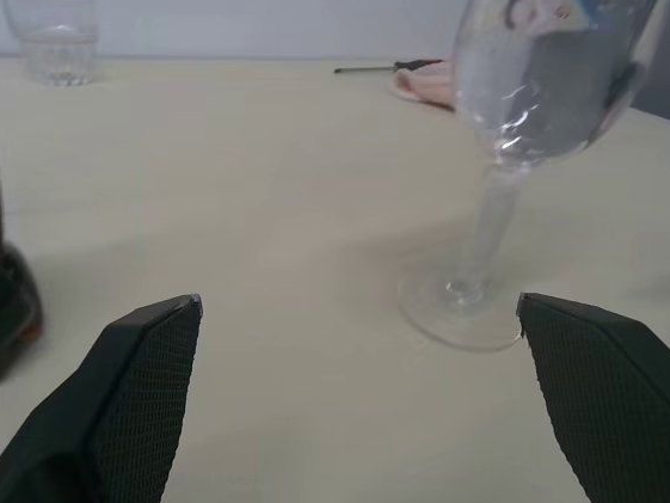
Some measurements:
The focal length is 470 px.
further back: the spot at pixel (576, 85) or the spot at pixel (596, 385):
the spot at pixel (576, 85)
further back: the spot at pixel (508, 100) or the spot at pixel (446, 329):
the spot at pixel (446, 329)
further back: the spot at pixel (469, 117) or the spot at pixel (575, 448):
the spot at pixel (469, 117)
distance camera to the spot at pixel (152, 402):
7.2 cm
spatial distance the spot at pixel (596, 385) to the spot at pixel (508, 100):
13.4 cm
